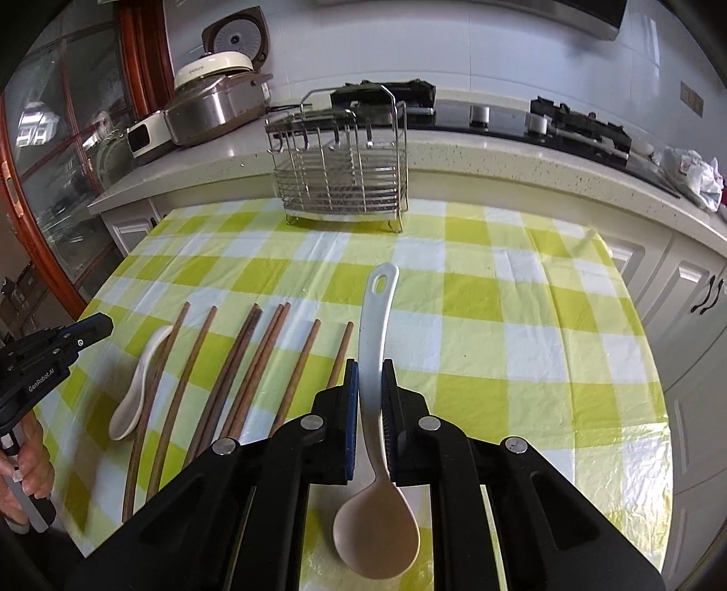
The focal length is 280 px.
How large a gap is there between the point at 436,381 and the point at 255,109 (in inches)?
33.77

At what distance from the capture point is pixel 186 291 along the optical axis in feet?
0.986

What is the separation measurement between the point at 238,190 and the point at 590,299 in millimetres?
559

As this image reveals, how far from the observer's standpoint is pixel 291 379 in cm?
20.7

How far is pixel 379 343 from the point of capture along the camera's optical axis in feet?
0.377

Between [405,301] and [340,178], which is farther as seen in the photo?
[340,178]

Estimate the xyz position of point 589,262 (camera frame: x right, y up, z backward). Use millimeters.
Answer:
(288, 49, -273)

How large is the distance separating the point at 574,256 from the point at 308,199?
34.8 cm

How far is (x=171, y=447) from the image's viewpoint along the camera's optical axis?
16.8cm

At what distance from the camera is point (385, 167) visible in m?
0.288

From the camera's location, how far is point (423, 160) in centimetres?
32.4

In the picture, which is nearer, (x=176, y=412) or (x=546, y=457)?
(x=546, y=457)

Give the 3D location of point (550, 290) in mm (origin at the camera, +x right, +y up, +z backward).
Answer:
(195, 10, -249)

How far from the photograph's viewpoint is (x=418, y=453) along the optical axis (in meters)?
0.069

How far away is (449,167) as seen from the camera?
0.322m

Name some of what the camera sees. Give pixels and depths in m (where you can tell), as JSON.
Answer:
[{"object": "long spoon", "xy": [377, 409]}, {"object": "ceramic spoon", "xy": [136, 391], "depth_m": 0.198}]

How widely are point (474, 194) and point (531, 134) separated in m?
0.173

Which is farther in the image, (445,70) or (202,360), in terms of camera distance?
(445,70)
